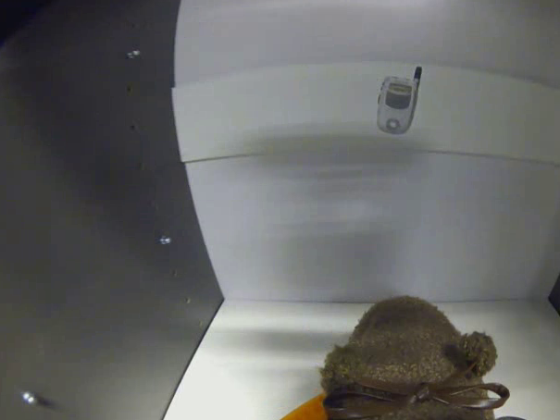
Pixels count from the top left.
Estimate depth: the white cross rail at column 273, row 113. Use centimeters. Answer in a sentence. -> The white cross rail at column 273, row 113 appears at a camera distance of 20.8 centimetres.
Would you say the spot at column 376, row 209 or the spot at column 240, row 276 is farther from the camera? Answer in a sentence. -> Between the spot at column 376, row 209 and the spot at column 240, row 276, the greater distance from the camera belongs to the spot at column 240, row 276.
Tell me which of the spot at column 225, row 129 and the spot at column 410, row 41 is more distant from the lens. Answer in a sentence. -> From the camera's viewpoint, the farther of the spot at column 225, row 129 and the spot at column 410, row 41 is the spot at column 225, row 129.
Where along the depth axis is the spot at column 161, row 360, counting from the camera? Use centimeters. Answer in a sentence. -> From where the picture was taken, the spot at column 161, row 360 is about 18.2 centimetres away.
